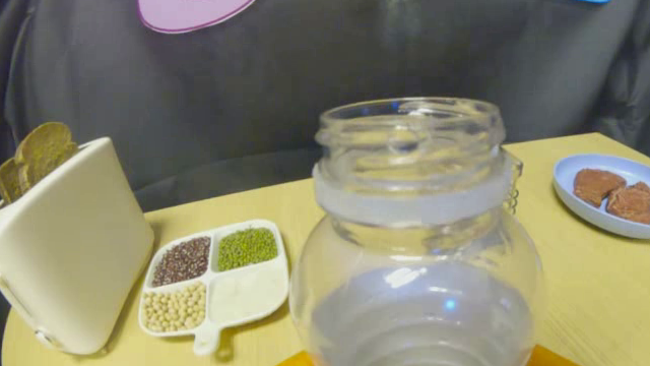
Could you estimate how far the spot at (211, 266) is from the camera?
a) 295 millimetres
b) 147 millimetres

a

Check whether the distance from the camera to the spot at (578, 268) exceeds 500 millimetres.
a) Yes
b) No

b

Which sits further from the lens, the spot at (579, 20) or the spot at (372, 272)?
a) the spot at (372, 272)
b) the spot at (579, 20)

b

